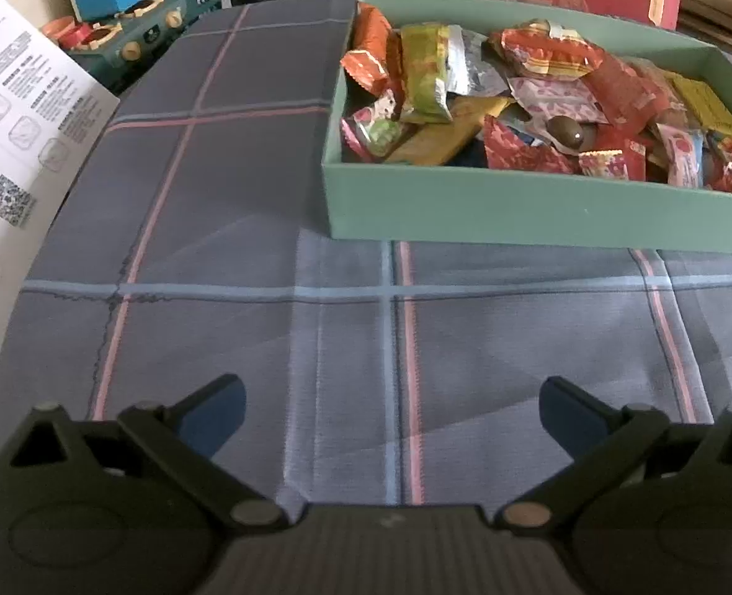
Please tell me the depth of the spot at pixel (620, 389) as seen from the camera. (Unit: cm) 21.6 cm.
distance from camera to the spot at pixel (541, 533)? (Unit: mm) 57 mm.
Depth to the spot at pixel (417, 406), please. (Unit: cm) 21.9 cm.
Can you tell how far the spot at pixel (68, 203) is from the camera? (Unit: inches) 11.8 in.
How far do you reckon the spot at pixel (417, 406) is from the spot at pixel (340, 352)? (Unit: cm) 4.8 cm.
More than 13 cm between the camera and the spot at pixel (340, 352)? Yes.
